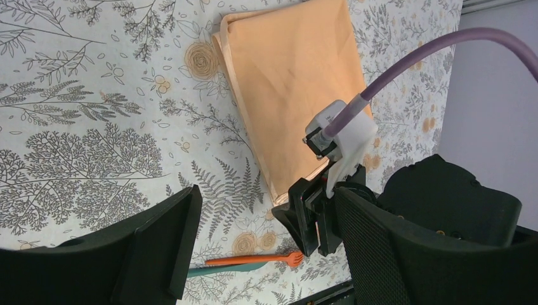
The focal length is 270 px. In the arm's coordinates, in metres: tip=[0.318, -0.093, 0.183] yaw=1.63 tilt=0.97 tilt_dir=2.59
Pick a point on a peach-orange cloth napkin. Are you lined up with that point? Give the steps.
Peach-orange cloth napkin: at (286, 47)
Where the gripper would land, going straight down: (160, 156)
Gap right in the picture ≈ 0.166 m
Gap up in the picture ≈ 0.131 m
Picture right, in the arm's axes = (cos(yaw), sin(yaw)) = (cos(1.63), sin(1.63)) = (-0.059, 0.998)
Picture up, in the arm's axes = (-sin(yaw), cos(yaw)) = (-0.998, -0.059)
Move = gap right × picture right + gap up × picture up = 0.166 × (-0.059, 0.998) + 0.131 × (-0.998, -0.059) = (-0.141, 0.158) m
Goal = tip + move = (0.318, -0.093) + (-0.141, 0.158) = (0.177, 0.065) m
Length of the move = √((-0.141)² + 0.158²) = 0.212 m
Lined up (within 0.02 m)? 0.212 ≥ 0.02, so no
